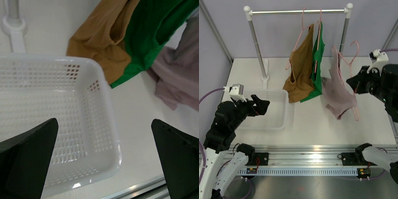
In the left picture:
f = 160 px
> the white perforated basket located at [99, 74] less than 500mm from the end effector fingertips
Yep.
